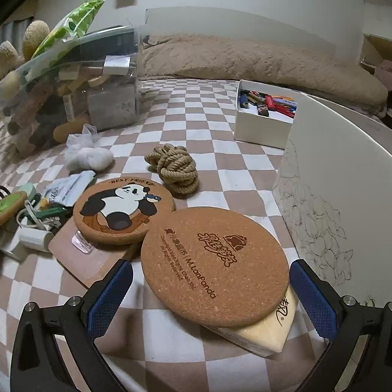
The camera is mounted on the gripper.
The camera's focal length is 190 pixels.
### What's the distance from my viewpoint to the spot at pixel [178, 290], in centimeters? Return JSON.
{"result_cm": 8.8}

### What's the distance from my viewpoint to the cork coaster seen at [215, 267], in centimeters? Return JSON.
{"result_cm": 9.9}

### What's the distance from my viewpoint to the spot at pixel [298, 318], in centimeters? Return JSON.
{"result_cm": 9.8}

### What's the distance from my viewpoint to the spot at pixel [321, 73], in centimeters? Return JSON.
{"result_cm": 54.4}

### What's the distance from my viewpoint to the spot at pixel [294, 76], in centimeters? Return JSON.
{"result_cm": 57.5}

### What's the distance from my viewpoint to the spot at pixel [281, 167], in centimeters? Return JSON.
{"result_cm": 17.2}

